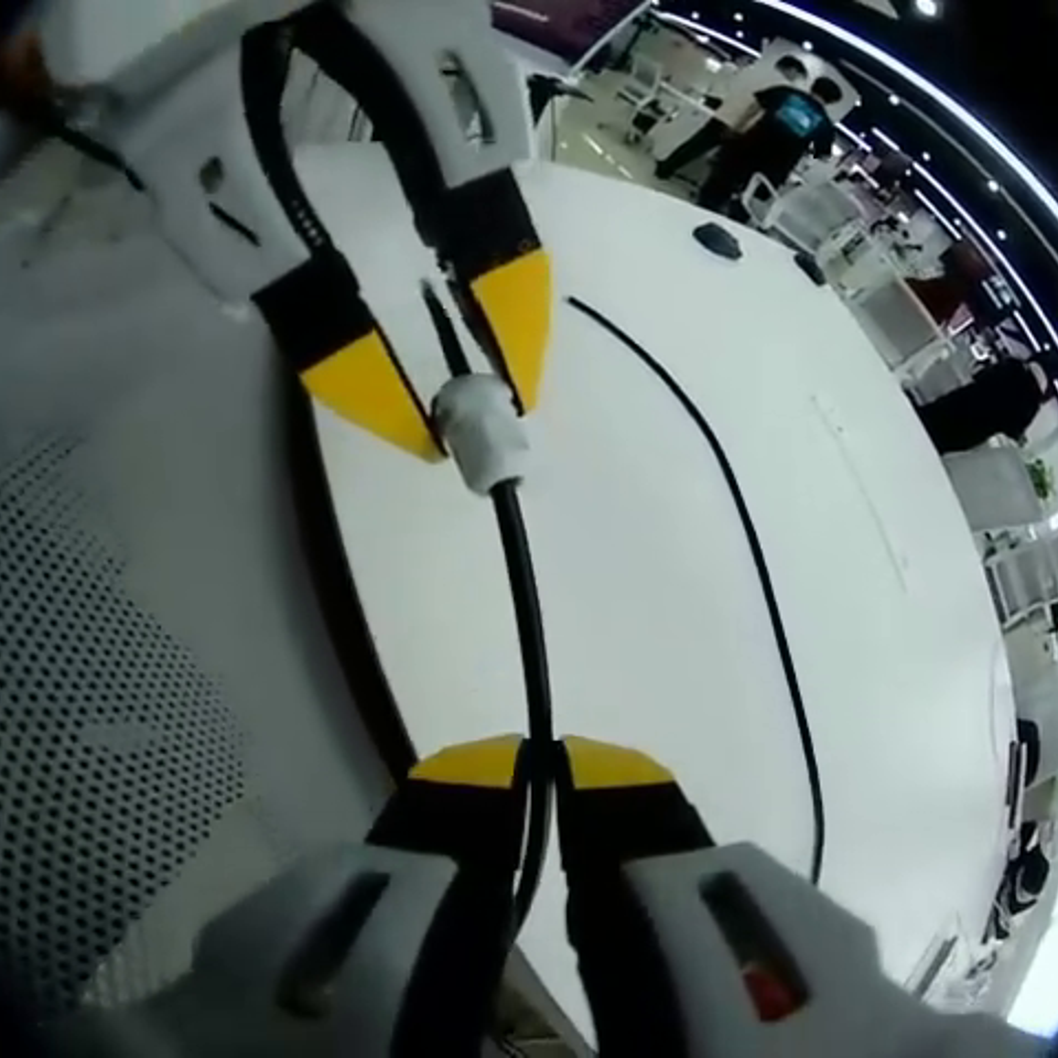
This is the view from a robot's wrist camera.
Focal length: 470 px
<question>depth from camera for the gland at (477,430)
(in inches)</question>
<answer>4.2</answer>
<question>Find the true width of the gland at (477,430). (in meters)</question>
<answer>0.019</answer>
